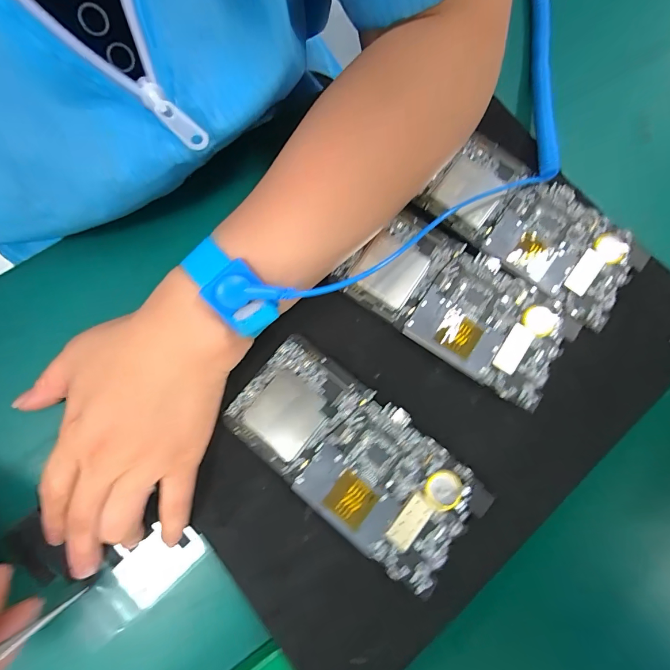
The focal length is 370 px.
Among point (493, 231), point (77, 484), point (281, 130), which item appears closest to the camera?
point (77, 484)

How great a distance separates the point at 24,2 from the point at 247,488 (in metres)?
0.23

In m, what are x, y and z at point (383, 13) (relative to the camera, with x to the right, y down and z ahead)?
(0.024, -0.160, 0.182)

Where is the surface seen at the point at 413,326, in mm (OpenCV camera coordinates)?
(51, -5, 237)

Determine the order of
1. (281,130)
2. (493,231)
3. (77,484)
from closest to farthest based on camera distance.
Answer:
(77,484) < (281,130) < (493,231)

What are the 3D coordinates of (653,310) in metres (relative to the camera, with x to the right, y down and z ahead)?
(0.219, -0.017, 0.252)

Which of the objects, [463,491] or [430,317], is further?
[430,317]

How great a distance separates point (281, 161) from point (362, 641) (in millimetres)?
266

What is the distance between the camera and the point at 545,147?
25.6cm

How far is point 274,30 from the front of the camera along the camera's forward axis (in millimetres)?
170

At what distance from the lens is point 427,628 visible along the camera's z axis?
20.1 centimetres

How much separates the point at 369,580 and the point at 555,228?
0.25m

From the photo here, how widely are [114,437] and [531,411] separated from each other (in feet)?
0.79

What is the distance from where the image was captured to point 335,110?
19.3 centimetres

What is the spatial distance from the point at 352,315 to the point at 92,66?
176 millimetres

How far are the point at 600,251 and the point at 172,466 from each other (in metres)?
0.30

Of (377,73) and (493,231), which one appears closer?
(377,73)

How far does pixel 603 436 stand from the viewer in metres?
0.23

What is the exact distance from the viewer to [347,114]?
0.622 feet

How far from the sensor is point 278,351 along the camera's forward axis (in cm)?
23.8

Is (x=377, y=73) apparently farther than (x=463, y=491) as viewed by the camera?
No

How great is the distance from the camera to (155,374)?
0.616 ft

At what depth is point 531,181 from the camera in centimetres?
25.3
